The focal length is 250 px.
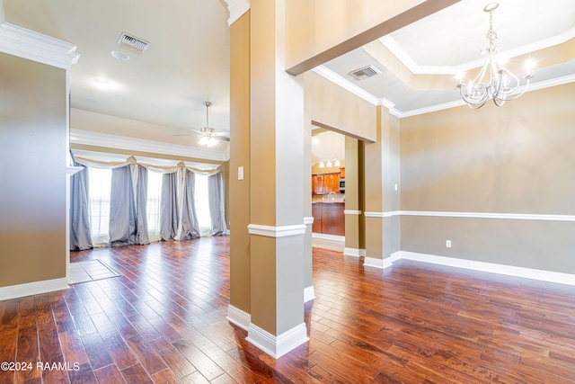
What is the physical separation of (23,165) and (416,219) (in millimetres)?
5912

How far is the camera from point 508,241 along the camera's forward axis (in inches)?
148

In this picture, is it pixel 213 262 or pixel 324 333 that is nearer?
pixel 324 333

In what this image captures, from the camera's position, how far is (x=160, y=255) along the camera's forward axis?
200 inches

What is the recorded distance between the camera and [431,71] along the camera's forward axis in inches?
149

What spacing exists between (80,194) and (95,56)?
12.3 feet

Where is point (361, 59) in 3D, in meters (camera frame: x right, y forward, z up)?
(0.89, 2.95, 1.58)

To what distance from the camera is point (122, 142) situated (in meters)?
6.24

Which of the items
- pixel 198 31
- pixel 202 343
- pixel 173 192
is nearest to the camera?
pixel 202 343

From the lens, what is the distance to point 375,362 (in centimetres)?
173

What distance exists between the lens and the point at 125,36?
281 centimetres

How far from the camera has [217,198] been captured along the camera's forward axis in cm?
806

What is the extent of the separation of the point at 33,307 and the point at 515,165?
6413 millimetres

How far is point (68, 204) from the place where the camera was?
3293 mm

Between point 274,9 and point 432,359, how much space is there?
284 centimetres

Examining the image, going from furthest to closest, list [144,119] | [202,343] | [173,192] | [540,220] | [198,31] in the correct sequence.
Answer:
[173,192] → [144,119] → [540,220] → [198,31] → [202,343]

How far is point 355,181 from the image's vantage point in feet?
16.4

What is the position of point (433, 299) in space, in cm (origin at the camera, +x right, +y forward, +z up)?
(167, 282, -124)

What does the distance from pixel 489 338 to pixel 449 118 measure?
11.9 feet

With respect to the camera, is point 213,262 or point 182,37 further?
point 213,262

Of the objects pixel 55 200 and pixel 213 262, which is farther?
pixel 213 262

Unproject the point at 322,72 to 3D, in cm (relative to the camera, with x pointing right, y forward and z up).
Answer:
(47, 325, 158)

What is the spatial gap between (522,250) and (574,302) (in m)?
1.03
